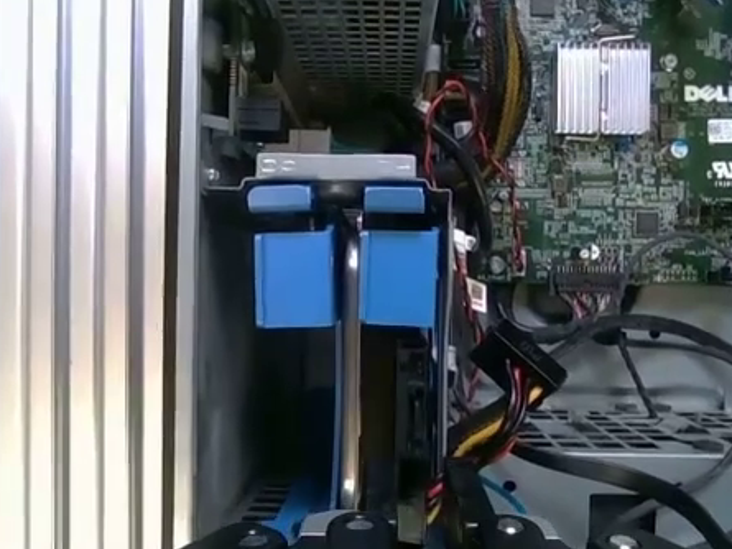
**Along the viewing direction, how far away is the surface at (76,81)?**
It's about 0.339 meters away.

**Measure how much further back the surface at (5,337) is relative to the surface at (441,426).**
About 0.148 meters further away.

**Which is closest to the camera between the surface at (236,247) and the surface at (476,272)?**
The surface at (236,247), it seems.

